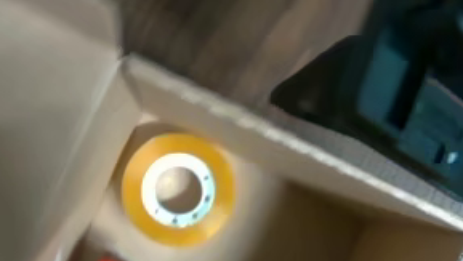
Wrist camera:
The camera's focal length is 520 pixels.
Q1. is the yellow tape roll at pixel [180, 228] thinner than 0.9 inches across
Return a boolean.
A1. False

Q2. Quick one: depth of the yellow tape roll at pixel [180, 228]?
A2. Roughly 10.1 inches.

